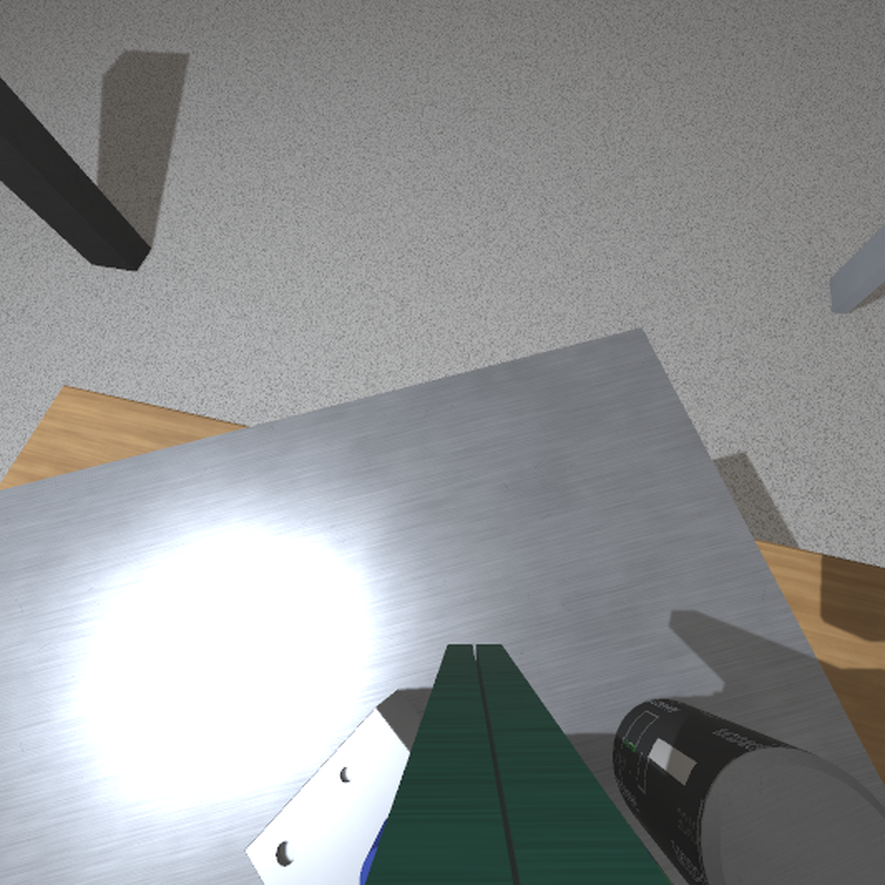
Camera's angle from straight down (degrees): 22 deg
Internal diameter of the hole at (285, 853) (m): 0.01 metres
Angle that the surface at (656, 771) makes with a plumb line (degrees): 0 deg
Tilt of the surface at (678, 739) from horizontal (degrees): 90 deg
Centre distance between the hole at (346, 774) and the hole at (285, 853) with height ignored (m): 0.04 metres
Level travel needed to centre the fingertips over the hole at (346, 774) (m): 0.09 metres
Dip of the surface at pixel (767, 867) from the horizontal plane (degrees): 0 deg
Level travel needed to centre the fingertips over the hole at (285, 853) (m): 0.12 metres
